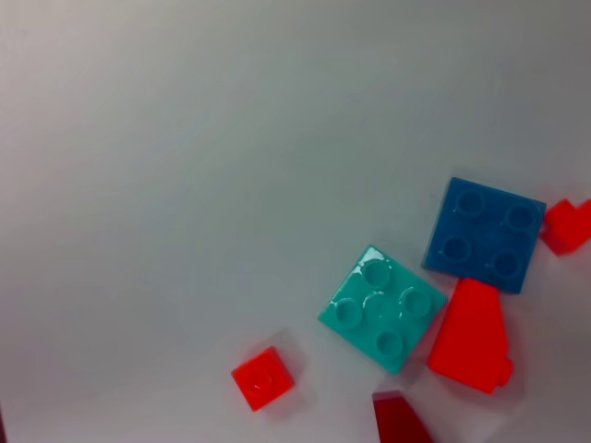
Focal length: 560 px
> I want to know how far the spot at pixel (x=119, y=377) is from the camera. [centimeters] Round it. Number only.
20
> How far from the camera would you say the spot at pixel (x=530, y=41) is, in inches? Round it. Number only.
8
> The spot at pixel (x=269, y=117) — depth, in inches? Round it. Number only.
8
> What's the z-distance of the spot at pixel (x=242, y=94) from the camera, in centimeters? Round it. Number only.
21
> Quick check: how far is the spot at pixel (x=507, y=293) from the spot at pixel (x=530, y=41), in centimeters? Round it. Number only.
9
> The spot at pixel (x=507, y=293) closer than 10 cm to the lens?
Nope.
